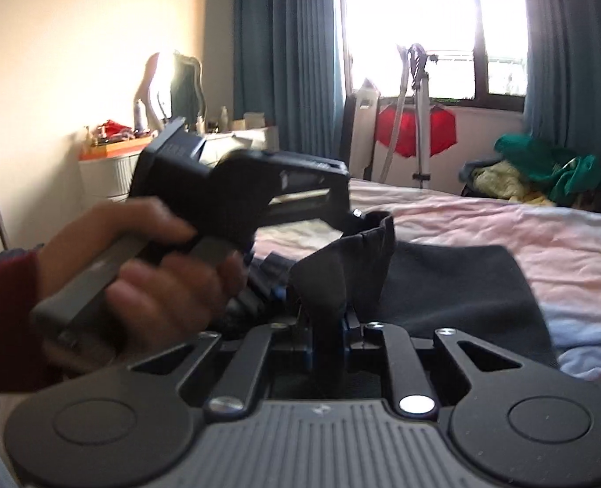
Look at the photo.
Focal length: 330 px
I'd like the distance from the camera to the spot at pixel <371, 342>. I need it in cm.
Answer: 9.5 cm, roughly.
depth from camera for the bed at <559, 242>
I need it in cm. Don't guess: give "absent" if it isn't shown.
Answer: Roughly 45.6 cm from the viewpoint.
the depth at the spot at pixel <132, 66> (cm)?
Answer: I'd estimate 145.1 cm.
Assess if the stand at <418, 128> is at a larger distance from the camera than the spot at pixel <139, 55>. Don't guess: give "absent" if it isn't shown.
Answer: nope
